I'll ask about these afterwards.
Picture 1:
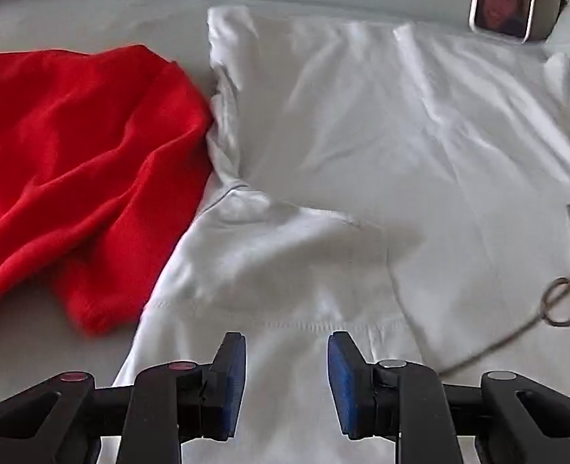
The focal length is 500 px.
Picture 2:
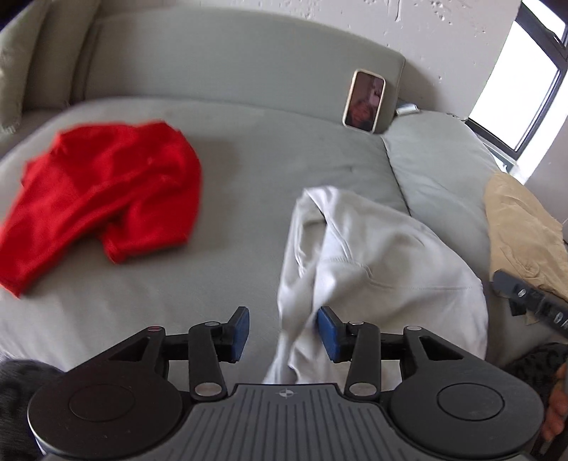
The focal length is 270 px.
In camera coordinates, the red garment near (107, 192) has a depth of 23 centimetres.
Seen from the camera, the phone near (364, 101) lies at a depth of 54 centimetres.
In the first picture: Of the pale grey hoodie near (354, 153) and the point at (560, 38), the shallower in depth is the pale grey hoodie near (354, 153).
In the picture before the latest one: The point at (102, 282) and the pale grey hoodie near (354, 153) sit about 20 centimetres from each other.
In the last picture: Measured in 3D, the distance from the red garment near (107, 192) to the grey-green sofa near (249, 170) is 19 centimetres.
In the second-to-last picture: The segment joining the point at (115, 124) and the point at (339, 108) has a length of 18 centimetres.
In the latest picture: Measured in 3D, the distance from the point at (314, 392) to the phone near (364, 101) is 64 centimetres.
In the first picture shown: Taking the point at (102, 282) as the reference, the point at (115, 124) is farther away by 9 centimetres.
